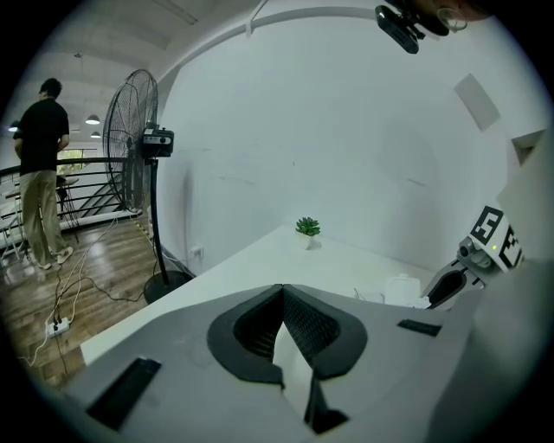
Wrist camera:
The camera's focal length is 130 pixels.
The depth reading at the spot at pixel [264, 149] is 52.5 cm.
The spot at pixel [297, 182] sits 50.0 cm from the camera.
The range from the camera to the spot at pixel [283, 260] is 28.4 cm.
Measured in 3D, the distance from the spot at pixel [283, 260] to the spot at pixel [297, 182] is 32.9 cm.
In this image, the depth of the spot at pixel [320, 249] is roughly 38.1 cm.
